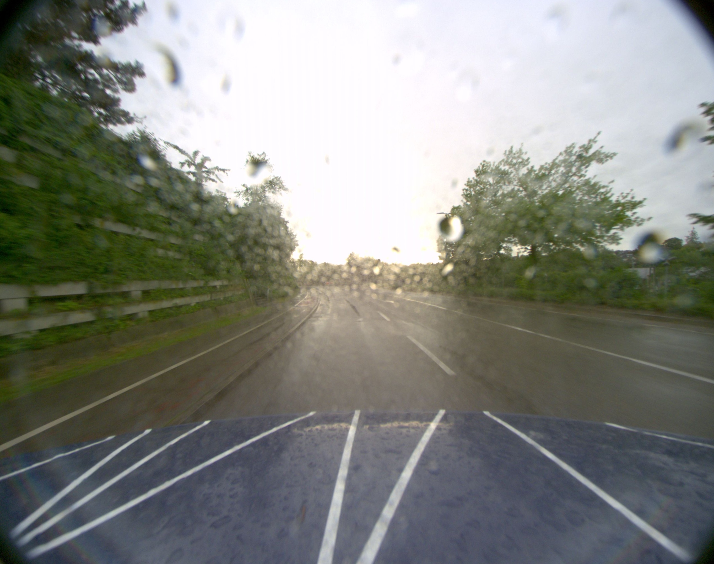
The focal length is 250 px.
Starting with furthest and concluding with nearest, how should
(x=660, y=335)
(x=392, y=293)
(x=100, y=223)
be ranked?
(x=392, y=293) → (x=100, y=223) → (x=660, y=335)

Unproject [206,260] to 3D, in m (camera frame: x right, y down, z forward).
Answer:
(-6.84, -1.07, 11.26)

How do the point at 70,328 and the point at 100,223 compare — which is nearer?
the point at 70,328

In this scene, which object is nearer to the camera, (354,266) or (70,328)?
(70,328)

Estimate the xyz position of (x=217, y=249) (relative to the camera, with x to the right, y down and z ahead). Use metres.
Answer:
(-7.67, -1.92, 13.63)

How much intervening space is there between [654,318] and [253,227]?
24.4 meters

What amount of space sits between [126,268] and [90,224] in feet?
4.12

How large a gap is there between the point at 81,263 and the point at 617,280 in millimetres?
16876

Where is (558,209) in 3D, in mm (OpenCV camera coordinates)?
(9402, -3535, 11783)

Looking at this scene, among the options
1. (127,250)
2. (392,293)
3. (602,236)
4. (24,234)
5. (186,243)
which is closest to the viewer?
(24,234)

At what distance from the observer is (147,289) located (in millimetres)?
7222

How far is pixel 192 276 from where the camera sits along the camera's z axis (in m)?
9.49

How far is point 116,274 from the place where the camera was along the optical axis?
21.1 ft

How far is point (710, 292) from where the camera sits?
23.9 feet

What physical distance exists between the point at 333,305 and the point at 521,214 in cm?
1251

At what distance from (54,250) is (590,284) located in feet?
55.9

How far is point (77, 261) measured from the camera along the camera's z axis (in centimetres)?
535

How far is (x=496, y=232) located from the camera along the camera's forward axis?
553 inches

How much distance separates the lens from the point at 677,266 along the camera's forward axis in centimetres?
4176

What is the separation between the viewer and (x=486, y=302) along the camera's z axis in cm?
1428

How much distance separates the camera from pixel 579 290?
11520 millimetres

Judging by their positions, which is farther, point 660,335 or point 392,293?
point 392,293

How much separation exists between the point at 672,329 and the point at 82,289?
46.4 feet
